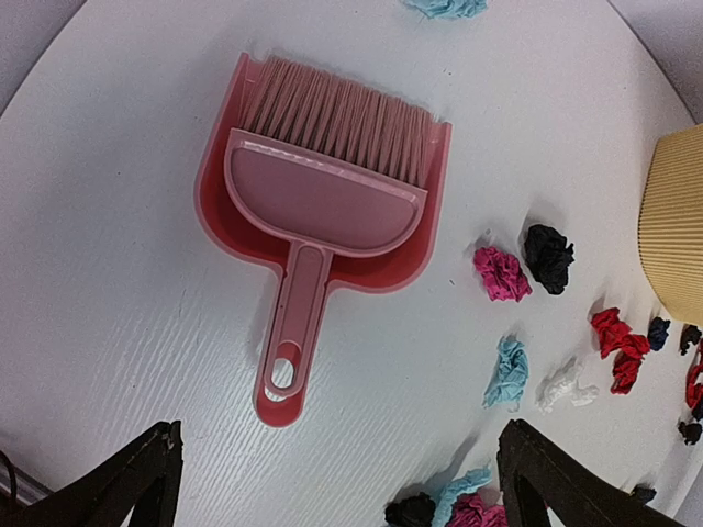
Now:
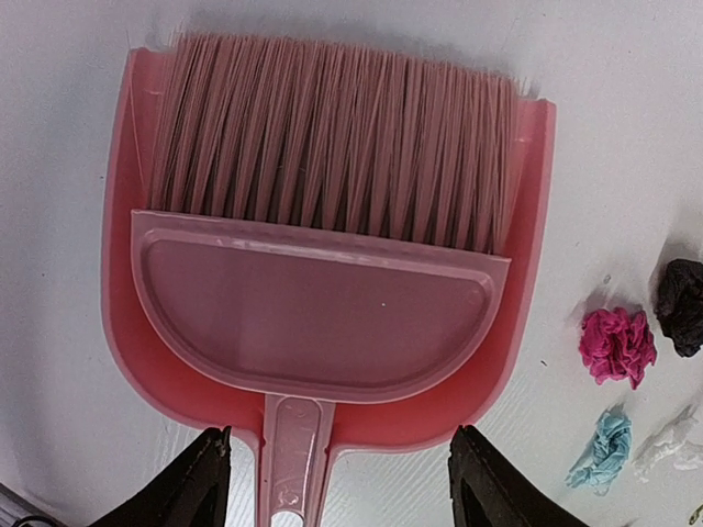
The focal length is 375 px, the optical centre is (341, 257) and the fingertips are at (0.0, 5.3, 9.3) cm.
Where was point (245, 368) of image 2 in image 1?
[280, 225]
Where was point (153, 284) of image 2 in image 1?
[233, 169]
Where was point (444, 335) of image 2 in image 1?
[392, 223]
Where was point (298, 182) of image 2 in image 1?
[323, 137]
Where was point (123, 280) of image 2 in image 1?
[215, 164]
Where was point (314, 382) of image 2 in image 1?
[320, 240]
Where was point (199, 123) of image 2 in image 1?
[276, 99]
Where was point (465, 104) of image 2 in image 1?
[406, 119]
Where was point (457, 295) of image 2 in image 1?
[399, 206]
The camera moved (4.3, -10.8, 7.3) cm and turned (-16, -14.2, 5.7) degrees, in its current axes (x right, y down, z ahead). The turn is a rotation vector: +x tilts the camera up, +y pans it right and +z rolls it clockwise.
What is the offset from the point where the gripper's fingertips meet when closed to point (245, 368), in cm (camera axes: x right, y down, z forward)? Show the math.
Match in image 1: (280, 225)
Lens distortion: small
With the camera's turn undone = (280, 225) rotated by (16, 14.2, -5.7) degrees = (365, 117)
Parallax in y = 117 - 368 = -251 px
Pixels from centre = 117 - 257 = -140 px
Depth = (focal length · move down - pixels from centre · move ahead) / parallax = (375 · (-10.8) - (-140) · 7.3) / (-251) = (-4050 - (-1022)) / (-251) = -3028 / (-251) = 12.1 cm
Right of the camera ≈ -3.3 cm
Down from the camera ≈ 3.8 cm
Offset = (right, down, depth) - fingertips = (-3.3, 3.8, 12.1) - (0.0, 5.3, 9.3) = (-3.3, -1.5, 2.8) cm
Between the fingers? no
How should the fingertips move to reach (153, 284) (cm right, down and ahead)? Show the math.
Match in image 1: (233, 169)
Lens distortion: large, but it mostly cancels out here
With the camera's turn undone = (233, 169) rotated by (16, 14.2, -5.7) degrees = (309, 62)
Parallax in y = 62 - 284 = -222 px
Pixels from centre = 62 - 257 = -195 px
Depth = (focal length · move down - pixels from centre · move ahead) / parallax = (375 · (-10.8) - (-195) · 7.3) / (-222) = (-4050 - (-1423.5)) / (-222) = -2626.5 / (-222) = 11.8 cm
Right of the camera ≈ -6.5 cm
Down from the camera ≈ 0.9 cm
Offset = (right, down, depth) - fingertips = (-6.5, 0.9, 11.8) - (0.0, 5.3, 9.3) = (-6.5, -4.4, 2.5) cm
Between the fingers? no
